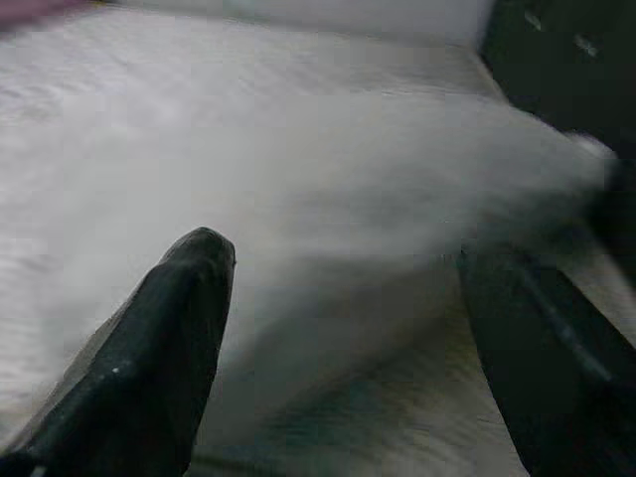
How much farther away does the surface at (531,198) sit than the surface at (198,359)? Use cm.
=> 30.3 centimetres.
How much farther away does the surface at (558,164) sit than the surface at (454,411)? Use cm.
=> 8.3 centimetres.
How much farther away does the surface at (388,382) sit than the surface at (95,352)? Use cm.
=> 29.3 centimetres.
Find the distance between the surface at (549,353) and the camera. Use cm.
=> 6.5 centimetres.
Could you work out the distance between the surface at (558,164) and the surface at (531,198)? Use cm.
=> 7.8 centimetres.
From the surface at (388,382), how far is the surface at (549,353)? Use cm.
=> 30.6 centimetres.
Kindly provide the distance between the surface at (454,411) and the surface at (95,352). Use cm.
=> 34.1 centimetres.
